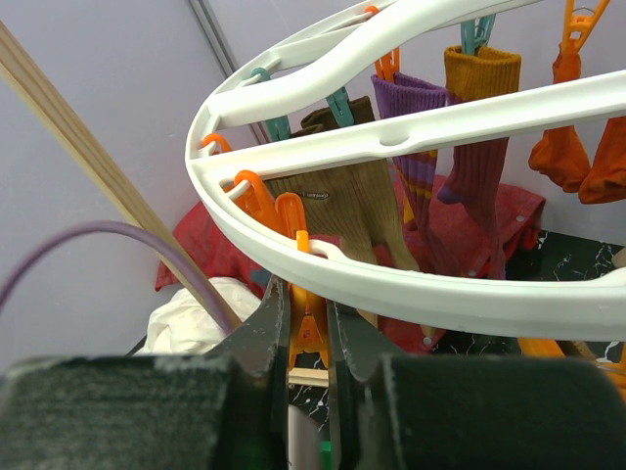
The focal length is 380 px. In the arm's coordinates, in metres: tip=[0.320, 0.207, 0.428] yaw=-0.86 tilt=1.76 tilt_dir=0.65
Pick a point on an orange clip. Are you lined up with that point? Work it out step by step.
Orange clip: pixel (303, 328)
Spot straight below the gripper: (312, 289)
Offset right in the picture ≈ -0.001 m
Offset up in the picture ≈ -0.021 m
Picture right, in the arm's axes = (cos(yaw), sin(yaw)) = (cos(-0.86), sin(-0.86)) = (0.652, -0.758)
Picture up, in the arm's axes = (-sin(yaw), cos(yaw)) = (0.758, 0.652)
Move = offset right × picture right + offset up × picture up = -0.001 × (0.652, -0.758) + (-0.021) × (0.758, 0.652) = (-0.017, -0.013) m
Goal = tip + move = (0.320, 0.207) + (-0.017, -0.013) = (0.303, 0.194) m
Distance to move = √((-0.017)² + (-0.013)²) = 0.021 m
Lined up (within 0.02 m)? 0.021 ≥ 0.02, so no
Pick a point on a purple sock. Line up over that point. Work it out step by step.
Purple sock: pixel (403, 96)
Spot straight below the gripper: (312, 289)
Offset right in the picture ≈ 0.071 m
Offset up in the picture ≈ 0.221 m
Picture right, in the arm's axes = (cos(yaw), sin(yaw)) = (cos(-0.86), sin(-0.86)) = (0.652, -0.758)
Picture up, in the arm's axes = (-sin(yaw), cos(yaw)) = (0.758, 0.652)
Move = offset right × picture right + offset up × picture up = 0.071 × (0.652, -0.758) + 0.221 × (0.758, 0.652) = (0.214, 0.090) m
Goal = tip + move = (0.320, 0.207) + (0.214, 0.090) = (0.534, 0.297) m
Distance to move = √(0.214² + 0.090²) = 0.232 m
Lined up already (within 0.02 m)? 0.232 ≥ 0.02, so no
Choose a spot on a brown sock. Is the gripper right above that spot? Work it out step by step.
Brown sock: pixel (357, 211)
Spot straight below the gripper: (312, 289)
Offset right in the picture ≈ 0.005 m
Offset up in the picture ≈ 0.203 m
Picture right, in the arm's axes = (cos(yaw), sin(yaw)) = (cos(-0.86), sin(-0.86)) = (0.652, -0.758)
Picture up, in the arm's axes = (-sin(yaw), cos(yaw)) = (0.758, 0.652)
Move = offset right × picture right + offset up × picture up = 0.005 × (0.652, -0.758) + 0.203 × (0.758, 0.652) = (0.157, 0.129) m
Goal = tip + move = (0.320, 0.207) + (0.157, 0.129) = (0.477, 0.336) m
Distance to move = √(0.157² + 0.129²) = 0.203 m
Lined up (within 0.02 m)? 0.203 ≥ 0.02, so no
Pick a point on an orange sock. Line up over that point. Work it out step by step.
Orange sock: pixel (562, 157)
Spot straight below the gripper: (312, 289)
Offset right in the picture ≈ 0.198 m
Offset up in the picture ≈ 0.215 m
Picture right, in the arm's axes = (cos(yaw), sin(yaw)) = (cos(-0.86), sin(-0.86)) = (0.652, -0.758)
Picture up, in the arm's axes = (-sin(yaw), cos(yaw)) = (0.758, 0.652)
Move = offset right × picture right + offset up × picture up = 0.198 × (0.652, -0.758) + 0.215 × (0.758, 0.652) = (0.292, -0.010) m
Goal = tip + move = (0.320, 0.207) + (0.292, -0.010) = (0.612, 0.197) m
Distance to move = √(0.292² + (-0.010)²) = 0.292 m
Lined up already (within 0.02 m)? 0.292 ≥ 0.02, so no
